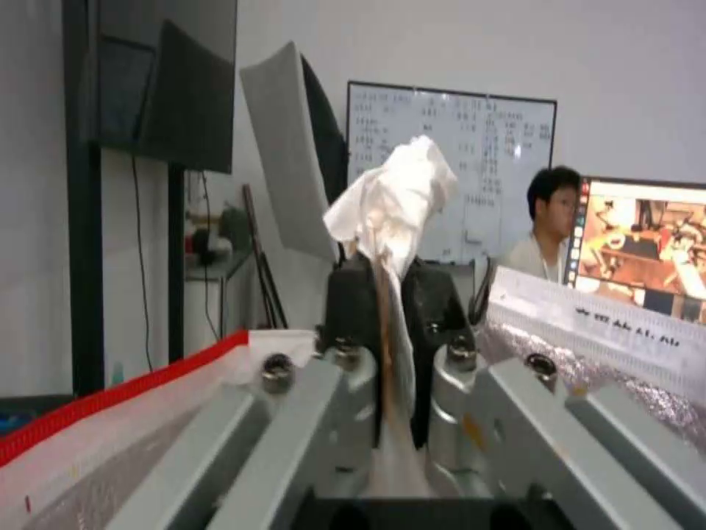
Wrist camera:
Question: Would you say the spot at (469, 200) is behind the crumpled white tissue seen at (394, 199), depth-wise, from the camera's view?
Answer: yes

